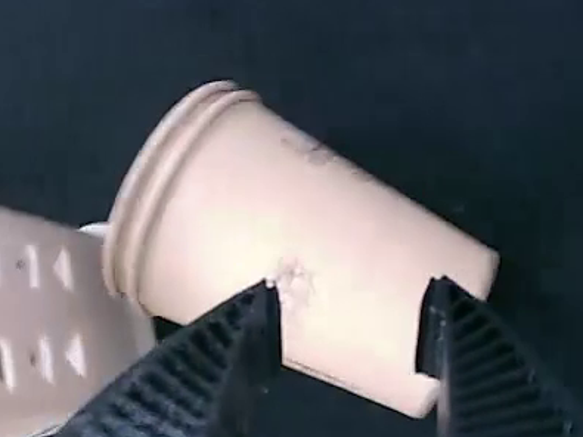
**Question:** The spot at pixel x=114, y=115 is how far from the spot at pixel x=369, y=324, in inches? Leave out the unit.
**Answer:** 5.5

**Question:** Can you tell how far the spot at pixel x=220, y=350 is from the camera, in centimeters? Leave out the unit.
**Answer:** 11.5

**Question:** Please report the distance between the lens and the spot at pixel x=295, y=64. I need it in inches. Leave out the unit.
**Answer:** 9.4

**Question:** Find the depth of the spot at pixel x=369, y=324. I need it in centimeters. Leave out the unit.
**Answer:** 17.5

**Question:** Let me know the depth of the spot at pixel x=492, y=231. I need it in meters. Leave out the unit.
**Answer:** 0.214

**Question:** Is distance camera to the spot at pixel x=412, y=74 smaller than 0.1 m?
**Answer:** No

